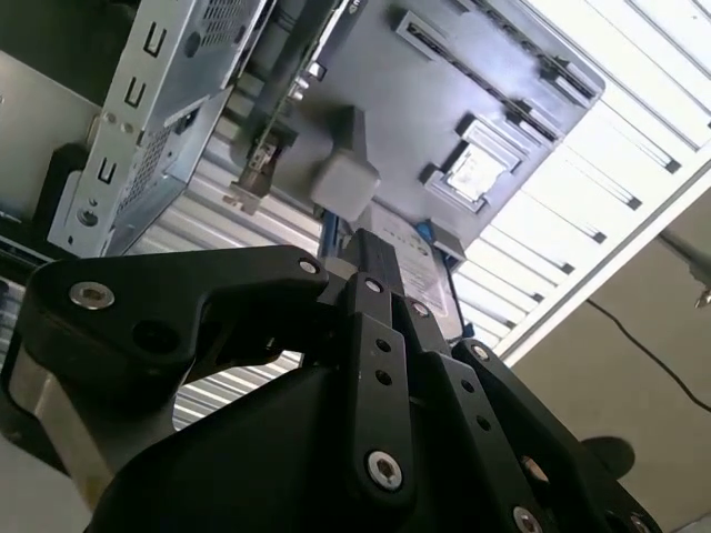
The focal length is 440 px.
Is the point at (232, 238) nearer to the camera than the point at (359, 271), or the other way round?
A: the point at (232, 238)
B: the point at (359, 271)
B
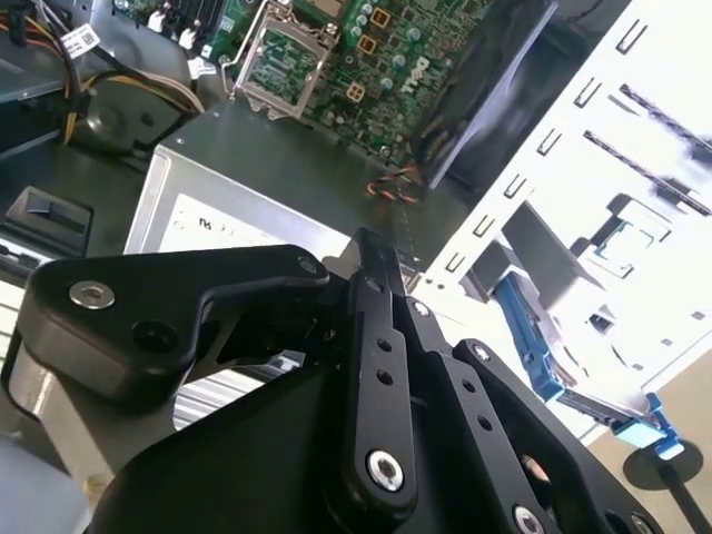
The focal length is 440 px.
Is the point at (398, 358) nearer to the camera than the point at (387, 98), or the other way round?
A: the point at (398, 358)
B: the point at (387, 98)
A
